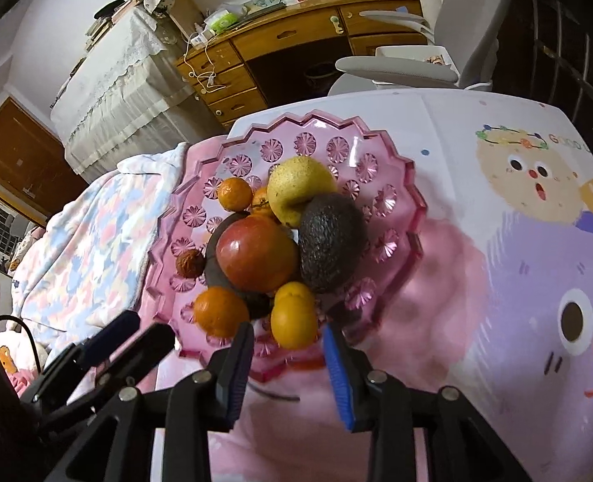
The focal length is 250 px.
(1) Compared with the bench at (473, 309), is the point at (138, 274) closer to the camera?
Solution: No
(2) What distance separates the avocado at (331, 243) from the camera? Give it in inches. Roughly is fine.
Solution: 7 inches
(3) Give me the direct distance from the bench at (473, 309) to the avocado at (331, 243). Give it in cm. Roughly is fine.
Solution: 14 centimetres
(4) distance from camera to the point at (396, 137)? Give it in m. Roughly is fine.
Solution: 0.29 metres
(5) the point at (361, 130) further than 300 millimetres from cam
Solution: No
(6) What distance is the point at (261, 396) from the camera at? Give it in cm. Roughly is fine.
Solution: 20 centimetres
